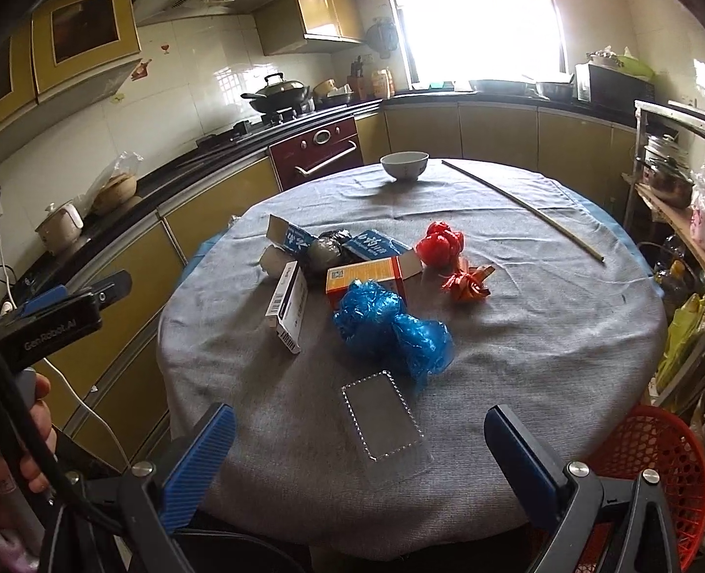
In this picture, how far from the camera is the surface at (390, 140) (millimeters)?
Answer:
Somewhere near 1626mm.
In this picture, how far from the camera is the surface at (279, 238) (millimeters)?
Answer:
Somewhere near 417mm.
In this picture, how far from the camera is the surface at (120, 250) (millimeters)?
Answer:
Somewhere near 532mm.
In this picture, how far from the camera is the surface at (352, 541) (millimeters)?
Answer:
Somewhere near 162mm.
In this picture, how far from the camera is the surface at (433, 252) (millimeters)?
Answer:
Somewhere near 355mm.
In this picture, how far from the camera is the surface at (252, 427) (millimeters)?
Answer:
Somewhere near 251mm.
